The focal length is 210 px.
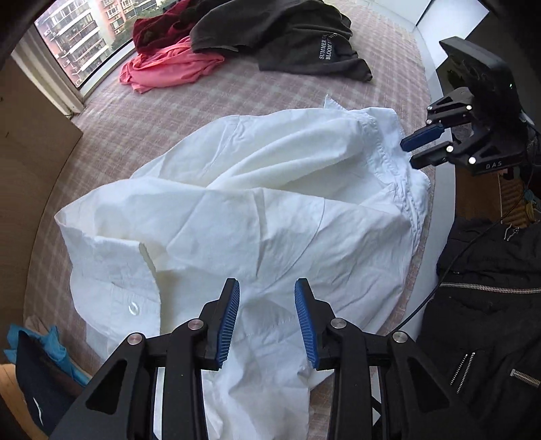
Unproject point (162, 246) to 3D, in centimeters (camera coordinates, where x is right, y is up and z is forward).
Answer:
(-9.7, -1.6, 17.0)

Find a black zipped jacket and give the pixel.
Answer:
(490, 304)

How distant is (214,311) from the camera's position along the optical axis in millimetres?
82

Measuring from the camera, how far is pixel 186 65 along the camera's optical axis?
0.228 metres

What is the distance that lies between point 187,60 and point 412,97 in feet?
1.480

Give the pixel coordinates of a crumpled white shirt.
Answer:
(254, 210)

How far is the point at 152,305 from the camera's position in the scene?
0.161 metres

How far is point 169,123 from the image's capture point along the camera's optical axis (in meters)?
0.227

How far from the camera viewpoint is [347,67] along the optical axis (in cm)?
26.3

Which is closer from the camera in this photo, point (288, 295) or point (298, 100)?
point (288, 295)

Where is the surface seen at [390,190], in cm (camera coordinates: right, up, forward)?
(14.3, 4.5, 21.5)

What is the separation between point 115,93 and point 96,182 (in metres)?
0.187

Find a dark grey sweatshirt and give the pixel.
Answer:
(287,34)

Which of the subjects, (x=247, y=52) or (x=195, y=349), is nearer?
(x=195, y=349)

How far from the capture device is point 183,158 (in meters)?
0.208

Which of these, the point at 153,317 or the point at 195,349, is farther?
the point at 153,317

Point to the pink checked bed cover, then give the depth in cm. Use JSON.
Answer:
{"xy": [135, 118], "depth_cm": 22.7}

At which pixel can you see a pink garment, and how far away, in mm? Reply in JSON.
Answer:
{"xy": [168, 68], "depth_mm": 227}

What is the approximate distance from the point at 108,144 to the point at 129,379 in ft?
1.023

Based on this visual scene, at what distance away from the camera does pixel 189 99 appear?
0.773 ft

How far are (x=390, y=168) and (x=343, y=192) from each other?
82 millimetres

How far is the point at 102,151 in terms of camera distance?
0.216 m
